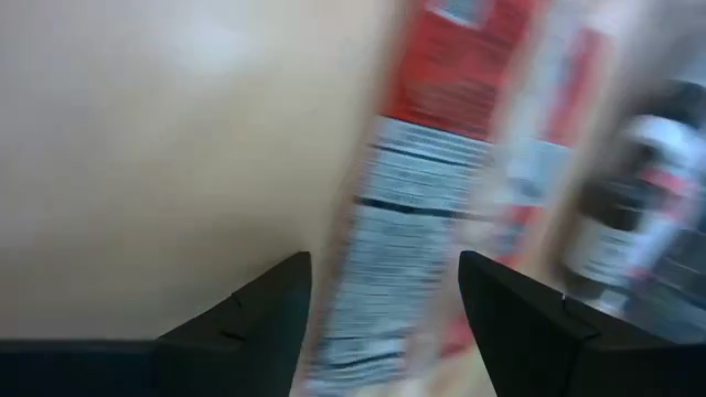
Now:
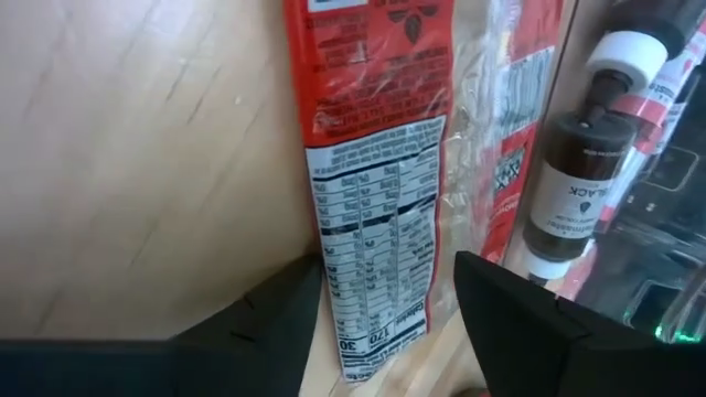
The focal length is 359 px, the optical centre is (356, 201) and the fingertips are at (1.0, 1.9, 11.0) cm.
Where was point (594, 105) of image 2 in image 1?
[628, 170]
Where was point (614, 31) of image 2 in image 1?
[648, 115]
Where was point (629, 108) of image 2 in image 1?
[654, 178]
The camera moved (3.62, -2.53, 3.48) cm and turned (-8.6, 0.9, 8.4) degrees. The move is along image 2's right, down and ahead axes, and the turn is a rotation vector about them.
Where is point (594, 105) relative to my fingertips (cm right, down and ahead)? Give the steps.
In image 1: (628, 170)
Lens distortion: small
Corrected for the turn = (628, 170) rotated by (8.6, -0.9, -8.4) degrees = (616, 75)
Parallax in y = 75 - 105 = -30 px
Pixels from centre = 75 - 201 = -126 px
Depth = (focal length · move down - pixels from centre · move ahead) / parallax = (359 · (-2.53) - (-126) · 3.48) / (-30) = (-908.27 - (-438.48)) / (-30) = -469.79 / (-30) = 15.7 cm
Right of the camera = (x - centre x) · depth / focal length = (594 - 356) · 15.7 / 359 = 10.4 cm
Down from the camera = (y - centre y) · depth / focal length = (105 - 201) · 15.7 / 359 = -4.2 cm
From the fingertips = (right, down, depth) - fingertips = (10.4, -4.2, 15.7) - (1.0, 1.9, 11.0) = (9.4, -6.1, 4.7) cm
Between the fingers? no
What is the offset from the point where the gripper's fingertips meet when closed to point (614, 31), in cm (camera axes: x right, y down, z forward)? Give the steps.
In image 1: (648, 115)
Lens distortion: small
Corrected for the turn = (648, 115) rotated by (8.6, -0.9, -8.4) degrees = (635, 13)
Parallax in x = 635 - 614 = 21 px
Pixels from centre = 635 - 356 = 279 px
Depth = (focal length · move right - pixels from centre · move ahead) / parallax = (359 · 3.62 - 279 · 3.48) / 21 = (1299.58 - 970.92) / 21 = 328.66 / 21 = 15.7 cm
Right of the camera ≈ 11.5 cm
Down from the camera ≈ -7.6 cm
From the fingertips = (right, down, depth) - fingertips = (11.5, -7.6, 15.7) - (1.0, 1.9, 11.0) = (10.5, -9.5, 4.7) cm
Between the fingers? no
